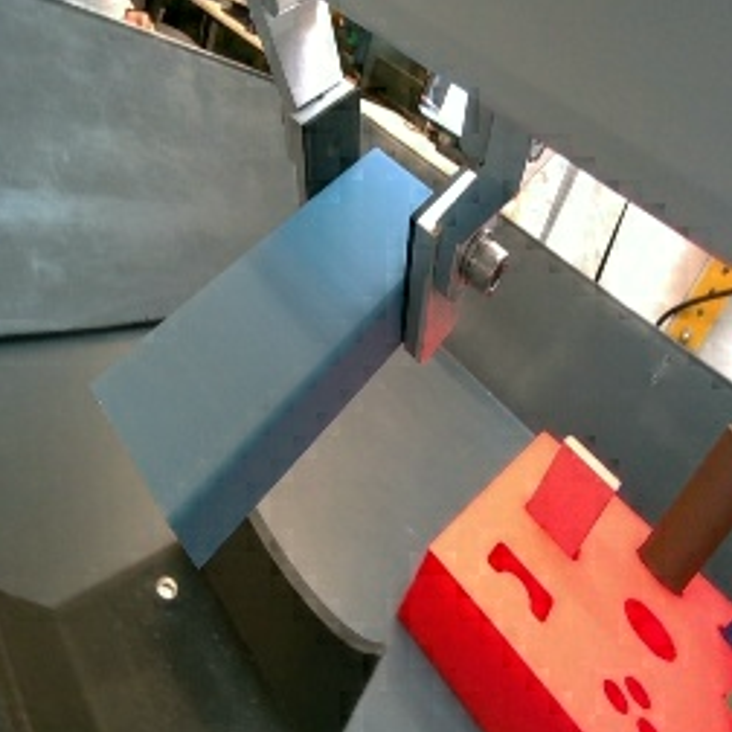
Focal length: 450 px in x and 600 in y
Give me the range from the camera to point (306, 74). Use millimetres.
~125 mm.
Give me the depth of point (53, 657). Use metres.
~0.185 m.
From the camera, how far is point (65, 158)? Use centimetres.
~34.5 cm.
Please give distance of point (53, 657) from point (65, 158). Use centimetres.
~28.7 cm.
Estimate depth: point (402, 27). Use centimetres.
~7.7 cm.
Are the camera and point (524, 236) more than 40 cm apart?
Yes.
